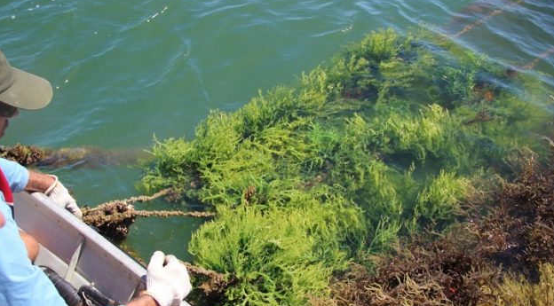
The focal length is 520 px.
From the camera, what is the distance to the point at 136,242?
5.33 meters

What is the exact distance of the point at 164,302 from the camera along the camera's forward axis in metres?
3.43

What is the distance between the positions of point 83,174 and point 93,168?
146 millimetres

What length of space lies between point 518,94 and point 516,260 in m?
3.47

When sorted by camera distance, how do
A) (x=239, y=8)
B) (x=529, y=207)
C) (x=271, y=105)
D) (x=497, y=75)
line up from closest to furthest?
1. (x=529, y=207)
2. (x=271, y=105)
3. (x=497, y=75)
4. (x=239, y=8)

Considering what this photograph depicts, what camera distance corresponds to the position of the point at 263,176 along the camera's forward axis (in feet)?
18.7

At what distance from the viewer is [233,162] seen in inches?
228

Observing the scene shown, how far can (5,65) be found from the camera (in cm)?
313

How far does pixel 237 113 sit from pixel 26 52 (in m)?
3.77

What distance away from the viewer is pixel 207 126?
20.4ft

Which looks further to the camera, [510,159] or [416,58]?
[416,58]

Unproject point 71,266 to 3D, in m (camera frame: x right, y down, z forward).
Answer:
(-1.70, 0.94, 4.34)

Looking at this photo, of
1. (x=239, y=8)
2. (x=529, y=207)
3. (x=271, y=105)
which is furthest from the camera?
(x=239, y=8)

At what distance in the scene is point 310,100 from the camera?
6.82 meters

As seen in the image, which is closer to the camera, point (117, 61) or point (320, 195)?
point (320, 195)

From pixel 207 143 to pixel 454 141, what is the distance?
294 centimetres

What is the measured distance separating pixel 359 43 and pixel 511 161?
3449mm

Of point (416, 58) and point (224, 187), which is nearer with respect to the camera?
point (224, 187)

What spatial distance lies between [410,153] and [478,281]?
237 centimetres

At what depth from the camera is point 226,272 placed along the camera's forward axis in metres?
4.32

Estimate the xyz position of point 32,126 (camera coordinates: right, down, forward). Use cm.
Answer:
(-322, -35, 694)

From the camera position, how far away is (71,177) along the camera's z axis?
20.1 feet

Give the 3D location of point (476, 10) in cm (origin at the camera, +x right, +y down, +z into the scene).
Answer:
(375, -269, 977)
